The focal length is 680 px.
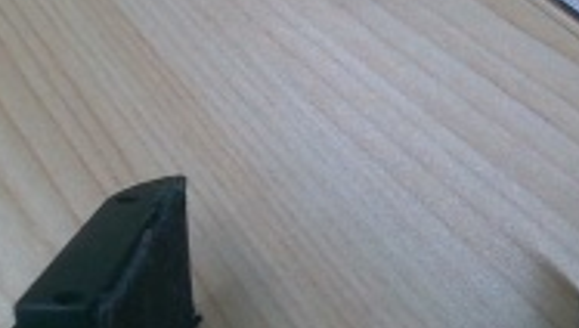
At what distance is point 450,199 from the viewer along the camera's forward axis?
0.12 metres

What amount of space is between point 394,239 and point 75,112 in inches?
2.53

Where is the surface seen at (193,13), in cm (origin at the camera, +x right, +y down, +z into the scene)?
(-1.9, -3.1, 14.1)

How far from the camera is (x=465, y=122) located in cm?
12.3

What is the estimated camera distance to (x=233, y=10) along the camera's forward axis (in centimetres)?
14.1

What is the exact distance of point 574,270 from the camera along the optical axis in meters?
0.11

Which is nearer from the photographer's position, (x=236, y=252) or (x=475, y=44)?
(x=236, y=252)

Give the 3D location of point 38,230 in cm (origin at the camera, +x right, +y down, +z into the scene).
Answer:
(-4.2, 1.1, 11.7)

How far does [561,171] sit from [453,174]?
0.063 ft

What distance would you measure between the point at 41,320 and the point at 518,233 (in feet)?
0.26

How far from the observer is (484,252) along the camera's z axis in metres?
0.11

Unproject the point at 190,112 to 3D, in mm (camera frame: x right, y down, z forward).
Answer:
(-18, -10, 128)

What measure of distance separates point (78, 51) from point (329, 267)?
68mm

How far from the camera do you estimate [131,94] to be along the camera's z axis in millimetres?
131

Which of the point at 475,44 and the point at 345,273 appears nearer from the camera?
the point at 345,273

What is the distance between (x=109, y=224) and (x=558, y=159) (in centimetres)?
8.0

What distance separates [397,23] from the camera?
0.14 metres

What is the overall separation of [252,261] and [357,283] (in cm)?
1.8

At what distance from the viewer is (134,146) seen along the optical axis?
4.89 inches

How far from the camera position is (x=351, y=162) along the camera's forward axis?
0.12m
